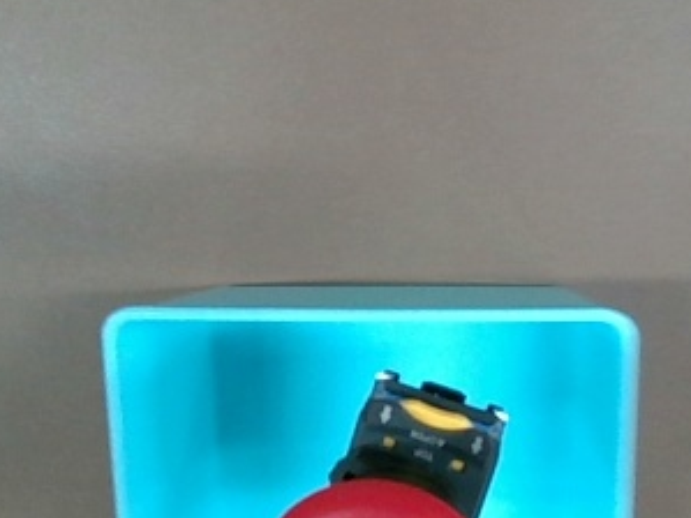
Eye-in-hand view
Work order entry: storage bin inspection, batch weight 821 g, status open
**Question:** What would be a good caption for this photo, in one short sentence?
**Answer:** A dark device with a yellow part and a rounded red object sit at a bright blue bin on a plain brownish surface.

**Question:** Has the cyan bin at (373,313) got more than 4 inches of space between it and the camera? Answer yes or no.
**Answer:** Yes

**Question:** Tell which is farther away: the surface at (428,482) or the surface at (8,98). Tell me briefly.
**Answer:** The surface at (8,98), I'd say.

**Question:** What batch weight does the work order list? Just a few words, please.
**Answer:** 821 g

**Question:** Depth estimate for the surface at (308,179), please. Report lengths in inches. Tell me briefly.
**Answer:** 12.0 inches or so.

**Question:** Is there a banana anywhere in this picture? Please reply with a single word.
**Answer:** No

**Question:** Measure the surface at (338,225) to the cyan bin at (373,313), straight line. Report lengths in inches. Tell me briefly.
**Answer:** Best guess: 2.9 inches.

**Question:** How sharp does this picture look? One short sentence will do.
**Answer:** The picture is rather soft and grainy, with little fine detail.

